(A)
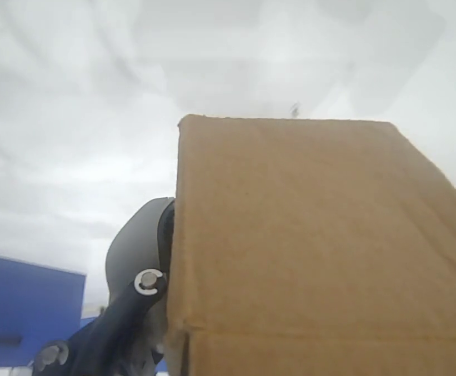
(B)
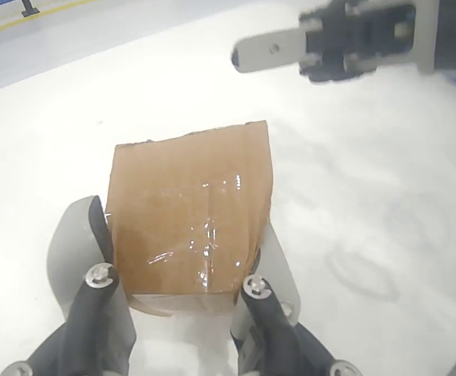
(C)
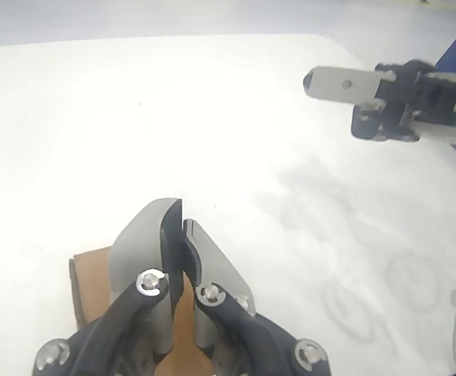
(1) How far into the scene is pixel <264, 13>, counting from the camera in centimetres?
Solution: ~246.7 cm
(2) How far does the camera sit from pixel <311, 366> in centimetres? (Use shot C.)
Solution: ~7.0 cm
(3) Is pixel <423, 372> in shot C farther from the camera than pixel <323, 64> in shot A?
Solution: Yes
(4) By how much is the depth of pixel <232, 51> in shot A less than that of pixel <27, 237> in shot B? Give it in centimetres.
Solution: 6.0 cm
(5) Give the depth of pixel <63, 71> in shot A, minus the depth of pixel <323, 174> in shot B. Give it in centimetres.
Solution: -15.3 cm
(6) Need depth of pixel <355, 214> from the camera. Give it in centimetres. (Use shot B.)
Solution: ~27.7 cm
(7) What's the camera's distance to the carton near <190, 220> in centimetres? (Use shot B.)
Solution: ~12.1 cm
